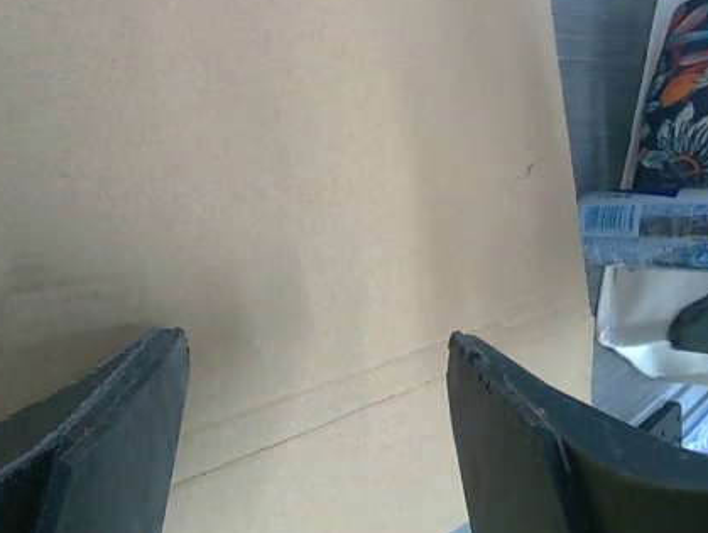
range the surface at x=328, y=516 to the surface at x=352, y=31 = 15 cm
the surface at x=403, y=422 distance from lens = 22 cm
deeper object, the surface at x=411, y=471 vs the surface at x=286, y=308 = The surface at x=411, y=471
